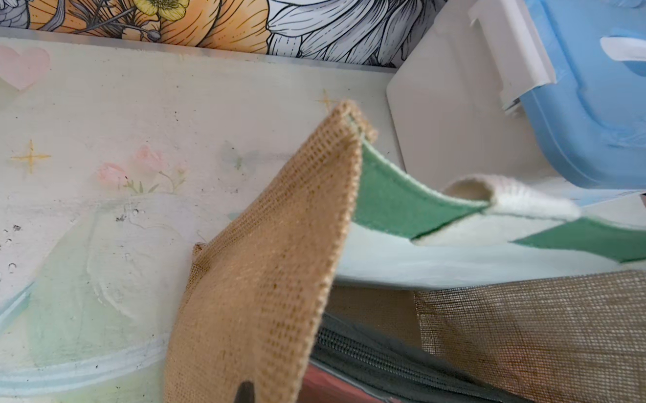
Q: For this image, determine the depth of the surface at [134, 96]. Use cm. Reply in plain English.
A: From the viewpoint of this photo, the surface at [134, 96] is 31.8 centimetres away.
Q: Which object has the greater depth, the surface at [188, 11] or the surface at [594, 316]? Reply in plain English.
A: Between the surface at [188, 11] and the surface at [594, 316], the one lying at greater depth is the surface at [188, 11].
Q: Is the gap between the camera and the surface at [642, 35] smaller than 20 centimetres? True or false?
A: False.
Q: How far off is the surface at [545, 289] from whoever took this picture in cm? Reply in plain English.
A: From the lens, the surface at [545, 289] is about 27.5 centimetres away.
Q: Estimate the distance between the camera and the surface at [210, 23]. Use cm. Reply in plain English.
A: Looking through the camera, the surface at [210, 23] is about 37.7 centimetres away.
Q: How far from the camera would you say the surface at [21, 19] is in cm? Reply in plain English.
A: The estimated depth of the surface at [21, 19] from the camera is 30.0 centimetres.
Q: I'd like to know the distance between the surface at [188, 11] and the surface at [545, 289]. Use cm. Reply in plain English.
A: Between the surface at [188, 11] and the surface at [545, 289], the distance is 41.4 centimetres.
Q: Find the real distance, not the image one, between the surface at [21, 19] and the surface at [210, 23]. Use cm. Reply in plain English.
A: The straight-line distance between the surface at [21, 19] and the surface at [210, 23] is 19.7 centimetres.
